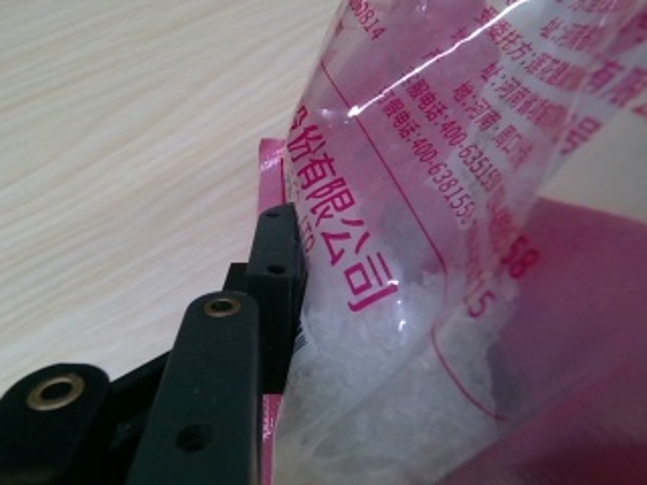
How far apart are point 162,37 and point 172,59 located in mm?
22

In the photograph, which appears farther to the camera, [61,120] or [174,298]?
[61,120]

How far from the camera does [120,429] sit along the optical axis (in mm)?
61

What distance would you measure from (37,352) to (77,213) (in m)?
0.058

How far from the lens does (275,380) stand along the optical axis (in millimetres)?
84

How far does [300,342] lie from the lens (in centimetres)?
8.9

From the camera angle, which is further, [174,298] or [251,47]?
[251,47]

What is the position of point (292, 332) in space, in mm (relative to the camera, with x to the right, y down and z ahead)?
(-6, 18, 87)

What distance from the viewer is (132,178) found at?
0.610ft

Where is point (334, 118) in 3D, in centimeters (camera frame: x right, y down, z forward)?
(0.3, -3.7, 13.0)

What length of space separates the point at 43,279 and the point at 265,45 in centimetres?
16.1

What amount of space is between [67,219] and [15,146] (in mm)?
54

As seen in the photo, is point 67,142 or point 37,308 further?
point 67,142

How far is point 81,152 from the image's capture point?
0.635 ft

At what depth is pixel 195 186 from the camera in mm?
184

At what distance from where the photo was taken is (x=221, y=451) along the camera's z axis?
0.047 meters

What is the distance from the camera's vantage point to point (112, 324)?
0.151m

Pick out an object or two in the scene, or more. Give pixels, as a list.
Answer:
- bag (492, 251)
